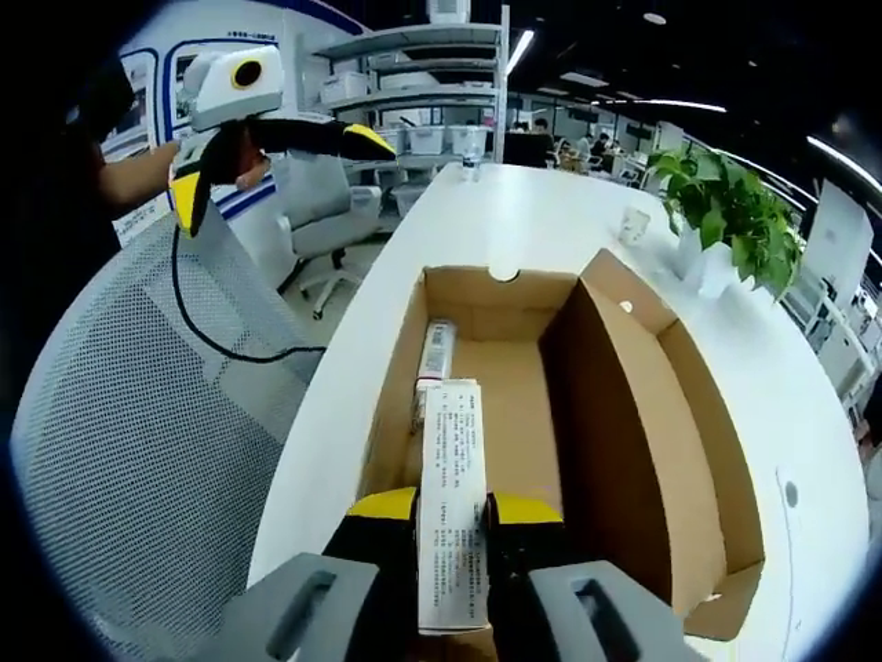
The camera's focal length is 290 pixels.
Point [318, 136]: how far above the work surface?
22.5 cm
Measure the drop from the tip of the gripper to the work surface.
9.3 cm
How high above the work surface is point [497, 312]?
4.2 cm
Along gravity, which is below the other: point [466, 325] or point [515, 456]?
point [515, 456]
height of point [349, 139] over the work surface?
21.7 cm
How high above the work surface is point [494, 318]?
3.3 cm
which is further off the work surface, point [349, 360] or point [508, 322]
point [508, 322]
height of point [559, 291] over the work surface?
7.4 cm
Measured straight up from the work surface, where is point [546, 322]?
3.2 cm
